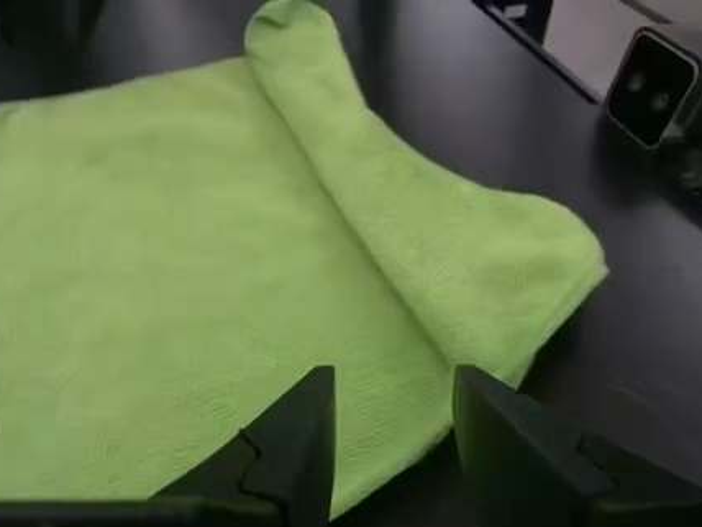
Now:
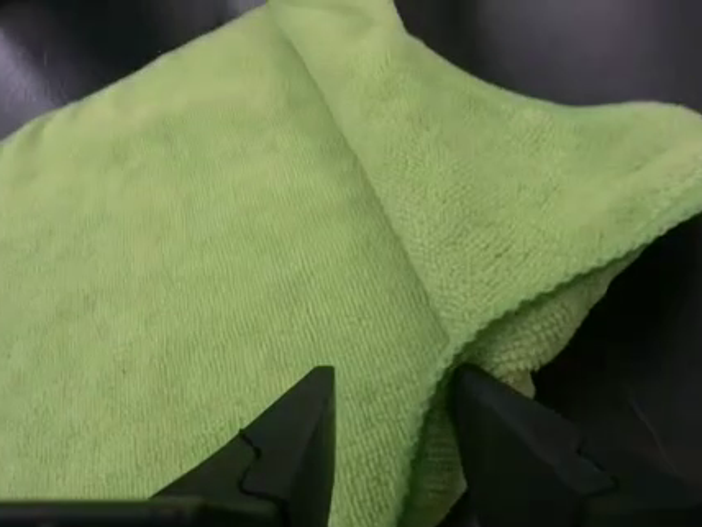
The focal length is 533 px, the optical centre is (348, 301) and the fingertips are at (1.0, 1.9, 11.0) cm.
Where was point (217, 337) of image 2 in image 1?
[201, 320]
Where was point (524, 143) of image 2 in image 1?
[462, 209]
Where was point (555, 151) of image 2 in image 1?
[484, 219]
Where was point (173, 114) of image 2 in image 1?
[154, 130]
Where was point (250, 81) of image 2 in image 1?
[229, 119]
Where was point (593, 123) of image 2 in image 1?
[506, 204]
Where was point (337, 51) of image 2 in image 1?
[318, 114]
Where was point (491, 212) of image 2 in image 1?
[447, 254]
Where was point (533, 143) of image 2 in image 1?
[469, 210]
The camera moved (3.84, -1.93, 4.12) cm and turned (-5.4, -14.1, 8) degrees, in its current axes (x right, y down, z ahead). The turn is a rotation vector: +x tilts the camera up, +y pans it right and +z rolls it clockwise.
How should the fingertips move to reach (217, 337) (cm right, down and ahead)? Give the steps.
Match in image 1: (201, 320)
Lens distortion: small
Corrected for the turn = (201, 320) rotated by (5.4, 14.1, -8) degrees = (336, 280)
Parallax in x = 336 - 217 = 119 px
Pixels from centre = 336 - 348 = -12 px
Depth = (focal length * move right - pixels from centre * move ahead) / parallax = (533 * 3.84 - (-12) * 4.12) / 119 = (2046.72 - (-49.44)) / 119 = 2096.16 / 119 = 17.6 cm
Right of the camera = (x - centre x) * depth / focal length = (217 - 348) * 17.6 / 533 = -4.3 cm
Down from the camera = (y - centre y) * depth / focal length = (337 - 301) * 17.6 / 533 = 1.2 cm
Offset = (right, down, depth) - fingertips = (-4.3, 1.2, 17.6) - (1.0, 1.9, 11.0) = (-5.3, -0.7, 6.6) cm
Between the fingers? no
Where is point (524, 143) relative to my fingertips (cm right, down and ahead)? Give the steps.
Match in image 1: (462, 209)
Lens distortion: small
Corrected for the turn = (462, 209) rotated by (5.4, 14.1, -8) degrees = (594, 119)
Parallax in x = 594 - 524 = 70 px
Pixels from centre = 594 - 348 = 246 px
Depth = (focal length * move right - pixels from centre * move ahead) / parallax = (533 * 3.84 - 246 * 4.12) / 70 = (2046.72 - 1013.52) / 70 = 1033.2 / 70 = 14.8 cm
Right of the camera = (x - centre x) * depth / focal length = (524 - 348) * 14.8 / 533 = 4.9 cm
Down from the camera = (y - centre y) * depth / focal length = (143 - 301) * 14.8 / 533 = -4.4 cm
Offset = (right, down, depth) - fingertips = (4.9, -4.4, 14.8) - (1.0, 1.9, 11.0) = (3.9, -6.3, 3.8) cm
Between the fingers? no
